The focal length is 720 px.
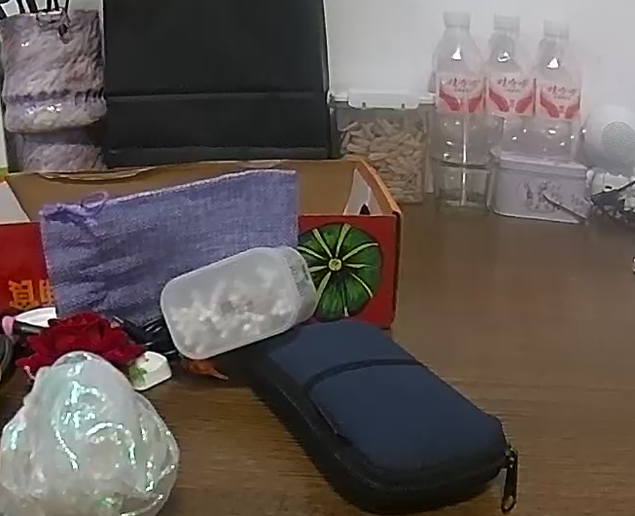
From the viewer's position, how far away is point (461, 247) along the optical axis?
643 mm

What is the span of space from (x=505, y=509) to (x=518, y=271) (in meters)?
0.343

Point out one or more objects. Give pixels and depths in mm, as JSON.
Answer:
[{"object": "pill tub", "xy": [236, 302], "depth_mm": 342}]

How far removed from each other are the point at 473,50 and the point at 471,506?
691mm

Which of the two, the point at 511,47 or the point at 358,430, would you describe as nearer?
the point at 358,430

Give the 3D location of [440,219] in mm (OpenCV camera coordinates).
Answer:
(128, -42, 752)

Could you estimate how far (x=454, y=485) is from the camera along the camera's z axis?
0.258 m

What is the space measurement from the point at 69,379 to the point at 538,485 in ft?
0.631

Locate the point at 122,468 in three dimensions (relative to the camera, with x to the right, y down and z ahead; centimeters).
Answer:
(-6.0, 6.5, 21.2)

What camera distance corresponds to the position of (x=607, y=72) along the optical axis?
0.864 m

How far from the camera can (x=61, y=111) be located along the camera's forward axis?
813 mm

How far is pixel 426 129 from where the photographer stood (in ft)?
2.636

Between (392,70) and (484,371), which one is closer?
(484,371)

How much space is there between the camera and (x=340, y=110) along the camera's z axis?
2.630ft

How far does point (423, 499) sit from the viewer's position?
25.8cm

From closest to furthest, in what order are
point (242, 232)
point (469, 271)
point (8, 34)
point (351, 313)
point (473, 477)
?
point (473, 477) → point (242, 232) → point (351, 313) → point (469, 271) → point (8, 34)

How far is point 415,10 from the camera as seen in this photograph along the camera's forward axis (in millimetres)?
869

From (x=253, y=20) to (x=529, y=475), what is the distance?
62.5 cm
